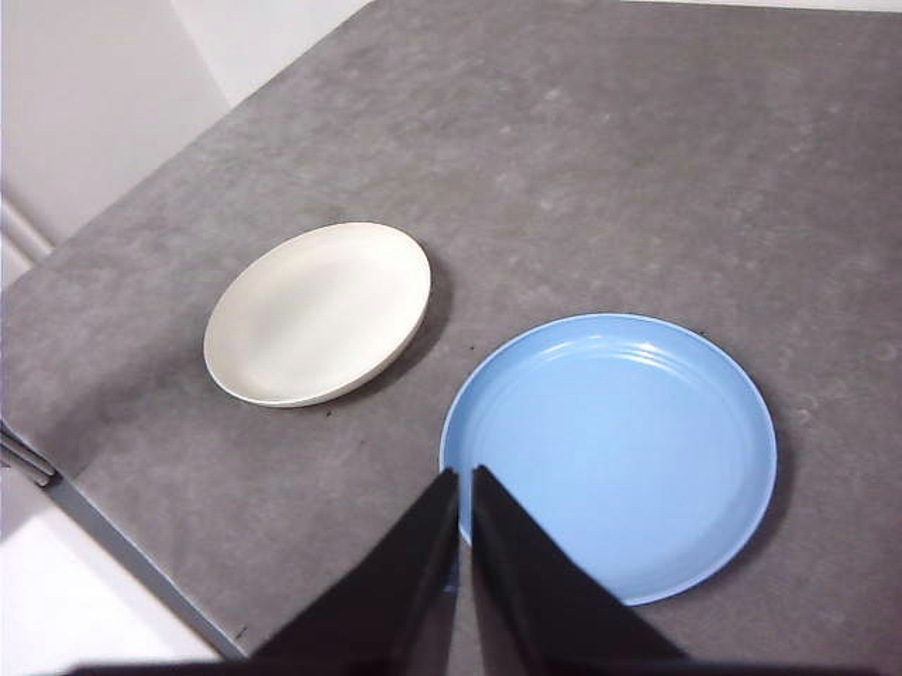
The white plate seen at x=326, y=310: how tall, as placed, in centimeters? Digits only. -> 2.4
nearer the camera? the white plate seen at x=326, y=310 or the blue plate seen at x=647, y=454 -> blue plate
